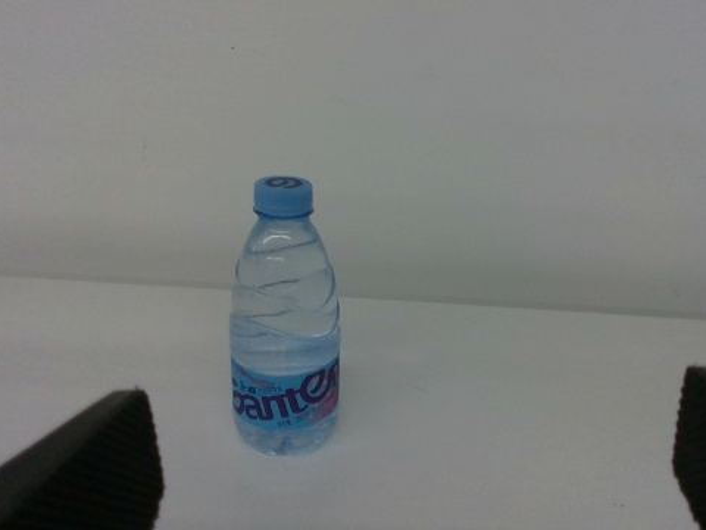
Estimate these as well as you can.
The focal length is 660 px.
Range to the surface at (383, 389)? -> 0.479 m
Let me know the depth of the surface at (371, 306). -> 0.594 m
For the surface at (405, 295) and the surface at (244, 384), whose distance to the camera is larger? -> the surface at (405, 295)
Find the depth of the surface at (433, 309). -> 0.591 m
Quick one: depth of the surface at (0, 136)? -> 0.624 m
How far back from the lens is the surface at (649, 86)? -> 0.556 m
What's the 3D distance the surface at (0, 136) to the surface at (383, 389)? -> 0.422 m
